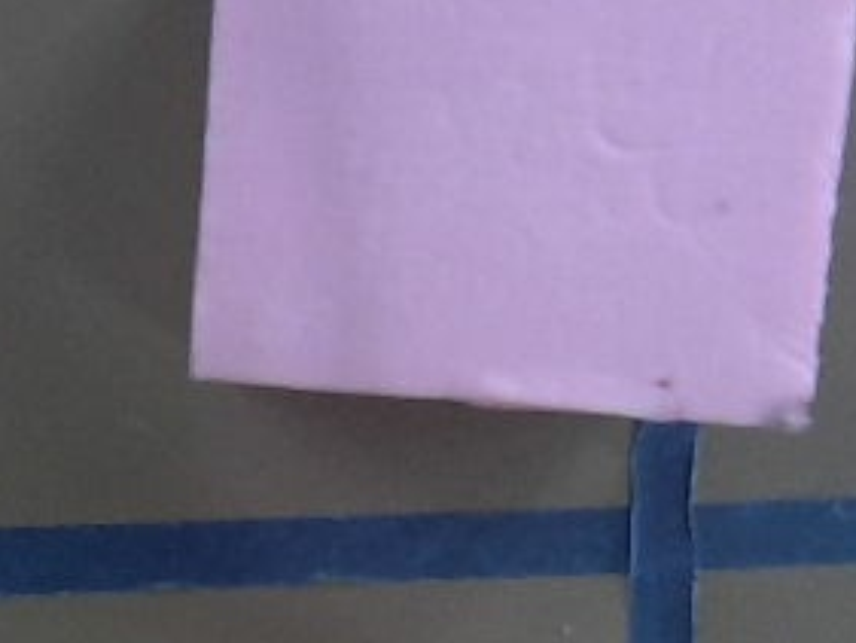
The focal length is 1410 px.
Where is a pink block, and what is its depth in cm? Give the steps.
Pixel: (534, 10)
Edges: (214, 57), (845, 111)
Size in pixels = sqrt((845 - 214)^2 + (111 - 57)^2) = 633 px
Real size: about 6.2 cm
Depth = focal length * real size / size in pixels = 1410 * 6.2 / 633 = 13.8 cm
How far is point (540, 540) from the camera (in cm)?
20.3
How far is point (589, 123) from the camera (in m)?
0.138
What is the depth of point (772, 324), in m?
0.141
